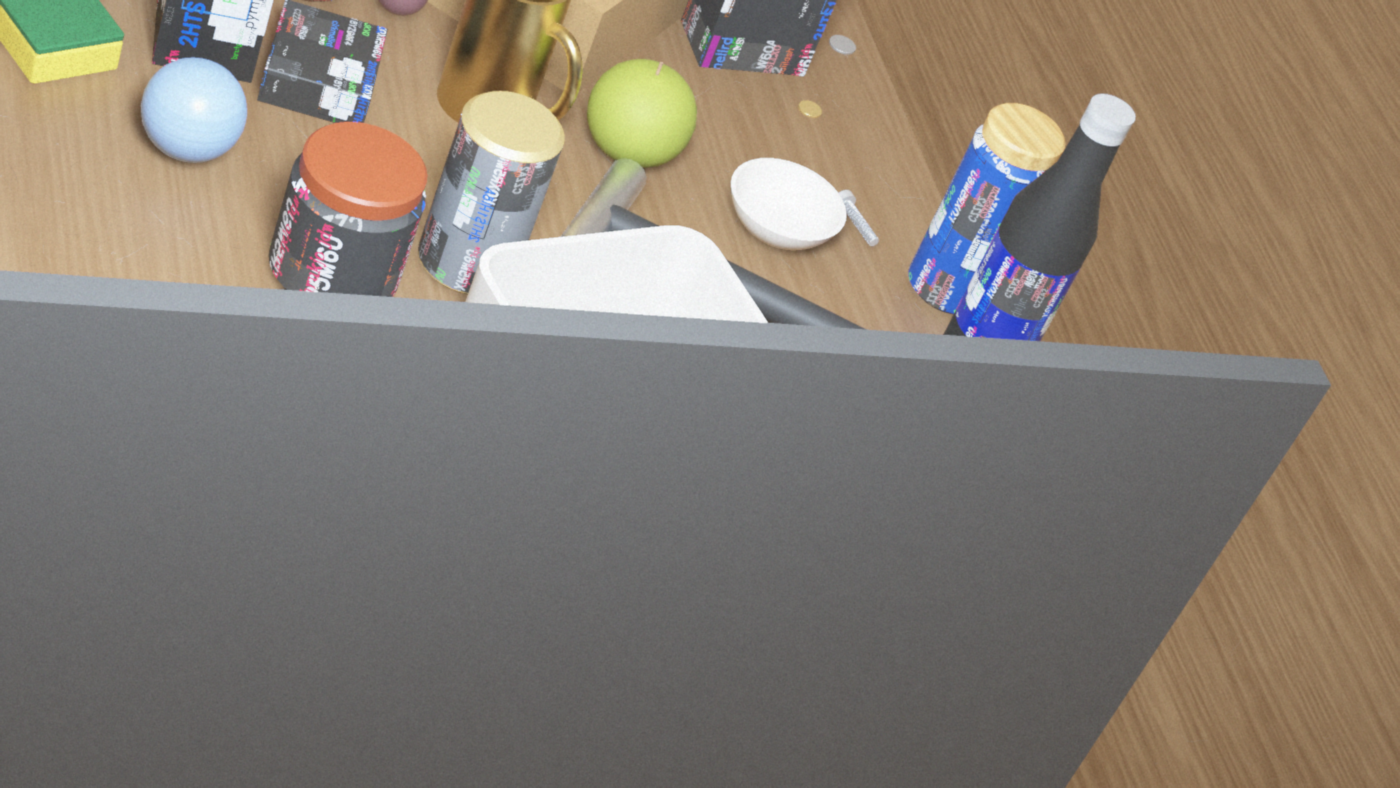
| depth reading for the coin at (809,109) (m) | 2.0 |
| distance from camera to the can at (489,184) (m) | 1.7 |
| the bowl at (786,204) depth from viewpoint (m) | 1.9 |
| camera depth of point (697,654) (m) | 1.6 |
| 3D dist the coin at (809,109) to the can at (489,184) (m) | 0.4 |
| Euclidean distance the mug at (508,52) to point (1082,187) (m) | 0.4 |
